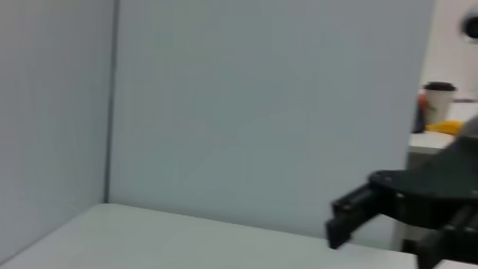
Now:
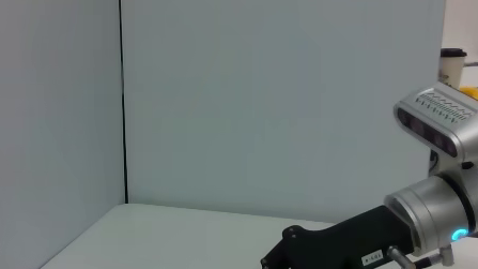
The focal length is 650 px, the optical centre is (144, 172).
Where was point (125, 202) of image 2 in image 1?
[104, 201]
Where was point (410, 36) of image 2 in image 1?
[387, 60]
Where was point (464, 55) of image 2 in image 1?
[453, 89]
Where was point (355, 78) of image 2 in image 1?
[333, 97]
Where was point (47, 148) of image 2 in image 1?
[28, 140]
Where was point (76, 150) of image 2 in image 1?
[57, 146]
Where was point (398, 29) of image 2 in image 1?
[376, 52]
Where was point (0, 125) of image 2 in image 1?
out of view
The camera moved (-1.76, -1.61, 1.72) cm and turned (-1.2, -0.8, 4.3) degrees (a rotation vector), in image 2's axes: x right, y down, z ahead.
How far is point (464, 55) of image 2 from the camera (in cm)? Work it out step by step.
Match in image 1: (453, 89)
Lens distortion: small
Without the rotation = (453, 89) rotated by (1.2, 0.8, -4.3) degrees = (458, 51)
Disparity in x = 458 - 464 = -6 px, too small to triangulate
Depth by eye ~ 193.3 cm
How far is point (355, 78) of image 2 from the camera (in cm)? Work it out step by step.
Match in image 1: (333, 97)
Lens distortion: small
Without the rotation = (333, 97) rotated by (1.2, 0.8, -4.3) degrees = (337, 68)
Disparity in x = 337 - 355 = -18 px
Pixels from centre = 337 - 144 = 193 px
Depth = (focal length * move right - pixels from centre * move ahead) / disparity = (650 * (-1.76) - 193 * 1.72) / (-18) = (-1144 - 331.96) / (-18) = -1475.96 / (-18) = 82.0 cm
